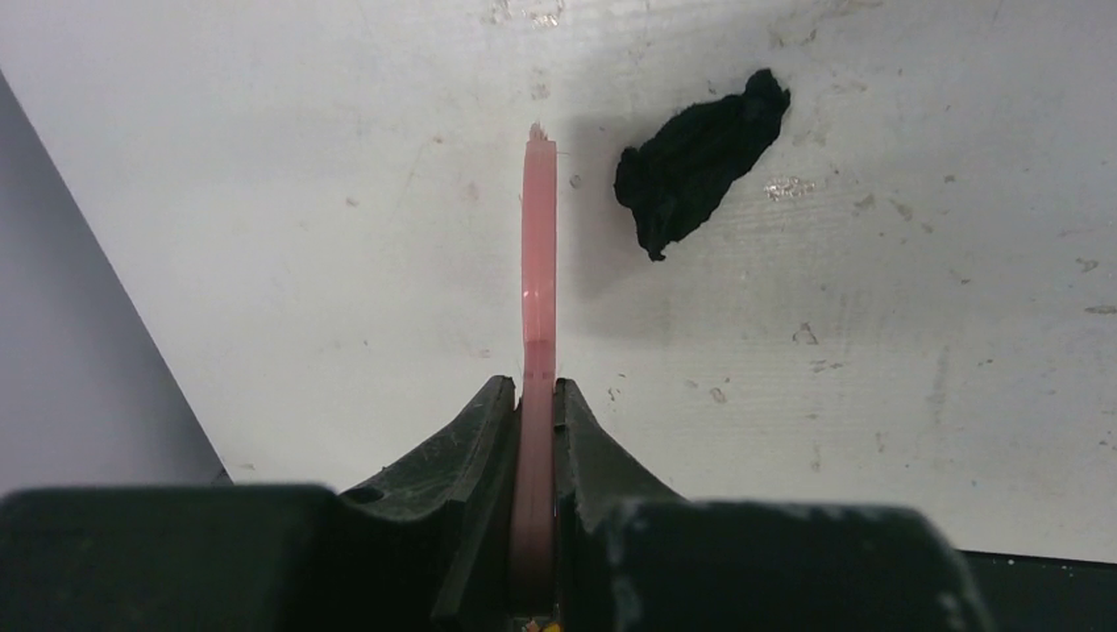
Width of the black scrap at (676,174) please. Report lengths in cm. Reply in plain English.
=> Approximately 4 centimeters.
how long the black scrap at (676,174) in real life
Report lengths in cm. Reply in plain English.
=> It's 9 centimeters long.
